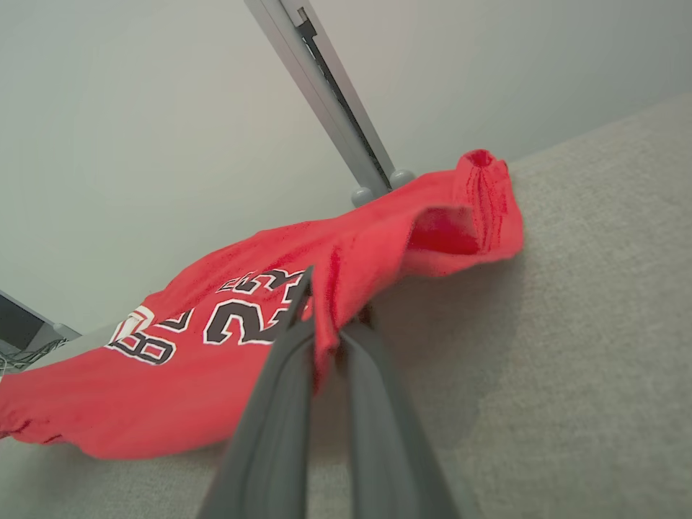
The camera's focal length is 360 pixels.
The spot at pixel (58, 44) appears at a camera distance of 453 mm.
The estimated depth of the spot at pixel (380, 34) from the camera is 428 mm.
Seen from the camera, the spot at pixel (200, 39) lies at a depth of 442 mm.
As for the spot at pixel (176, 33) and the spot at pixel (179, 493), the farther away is the spot at pixel (176, 33).
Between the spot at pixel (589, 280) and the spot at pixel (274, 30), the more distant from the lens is the spot at pixel (274, 30).
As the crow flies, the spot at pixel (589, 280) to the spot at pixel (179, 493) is 238 mm.
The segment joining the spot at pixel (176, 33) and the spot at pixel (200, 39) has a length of 31 mm.
